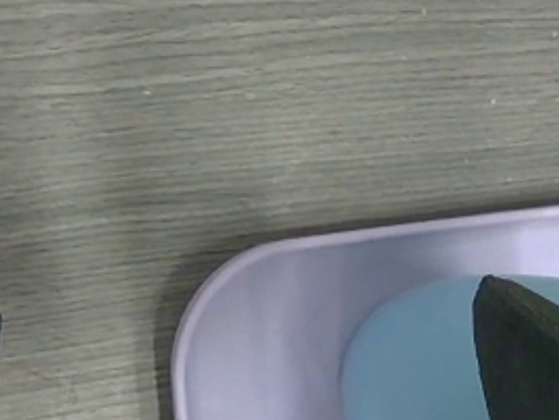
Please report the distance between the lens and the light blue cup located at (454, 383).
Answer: 190 millimetres
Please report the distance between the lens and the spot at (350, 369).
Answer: 239 millimetres
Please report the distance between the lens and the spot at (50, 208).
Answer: 212 millimetres
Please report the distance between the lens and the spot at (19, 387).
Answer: 212 millimetres
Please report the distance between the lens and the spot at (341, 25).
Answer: 239 millimetres
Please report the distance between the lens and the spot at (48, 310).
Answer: 213 millimetres
